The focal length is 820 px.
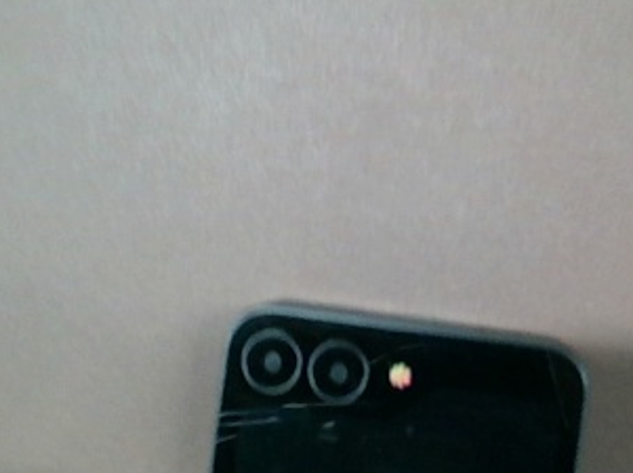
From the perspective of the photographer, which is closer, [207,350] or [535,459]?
[535,459]

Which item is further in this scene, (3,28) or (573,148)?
(3,28)

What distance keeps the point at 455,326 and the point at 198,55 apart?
0.080 metres

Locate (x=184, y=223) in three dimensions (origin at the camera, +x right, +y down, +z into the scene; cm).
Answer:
(-2.8, -0.3, 18.1)

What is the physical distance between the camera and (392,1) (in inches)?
6.80

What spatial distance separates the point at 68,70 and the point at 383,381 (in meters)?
0.097

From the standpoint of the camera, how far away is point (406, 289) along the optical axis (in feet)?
0.564

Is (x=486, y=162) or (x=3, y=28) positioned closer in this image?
(x=486, y=162)

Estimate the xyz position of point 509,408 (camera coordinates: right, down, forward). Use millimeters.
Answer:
(39, 35, 160)

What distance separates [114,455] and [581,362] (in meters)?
0.102

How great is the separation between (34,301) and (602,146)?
0.418 feet

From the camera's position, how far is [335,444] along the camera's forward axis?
166 mm

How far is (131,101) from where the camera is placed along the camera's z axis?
184mm

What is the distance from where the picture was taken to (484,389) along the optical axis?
16.1cm

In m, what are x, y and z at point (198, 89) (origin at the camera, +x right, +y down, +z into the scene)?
(-0.025, -0.032, 0.181)

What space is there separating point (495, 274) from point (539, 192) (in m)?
0.020

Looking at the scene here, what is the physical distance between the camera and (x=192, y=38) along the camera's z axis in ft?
0.595

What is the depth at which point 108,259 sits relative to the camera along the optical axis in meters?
0.185

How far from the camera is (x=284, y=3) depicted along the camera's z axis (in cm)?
17.7

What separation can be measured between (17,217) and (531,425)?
11.9 cm

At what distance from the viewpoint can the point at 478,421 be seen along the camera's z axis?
0.161 meters
